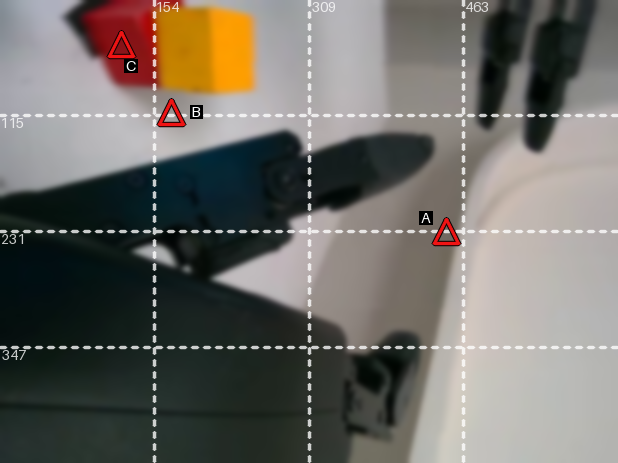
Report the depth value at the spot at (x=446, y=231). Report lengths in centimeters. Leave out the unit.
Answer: 77.4
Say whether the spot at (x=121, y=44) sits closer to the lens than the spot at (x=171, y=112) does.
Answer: yep
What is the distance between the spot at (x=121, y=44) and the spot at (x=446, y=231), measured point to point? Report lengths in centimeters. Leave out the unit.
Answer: 66.5
